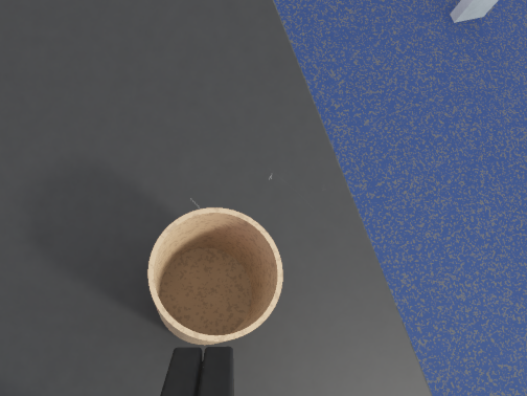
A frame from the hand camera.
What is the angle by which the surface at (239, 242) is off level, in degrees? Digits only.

90

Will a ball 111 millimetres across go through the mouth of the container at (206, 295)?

No.

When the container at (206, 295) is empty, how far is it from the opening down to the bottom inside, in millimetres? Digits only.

68

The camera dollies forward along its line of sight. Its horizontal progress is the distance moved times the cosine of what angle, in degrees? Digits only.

67

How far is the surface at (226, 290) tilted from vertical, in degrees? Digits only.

90

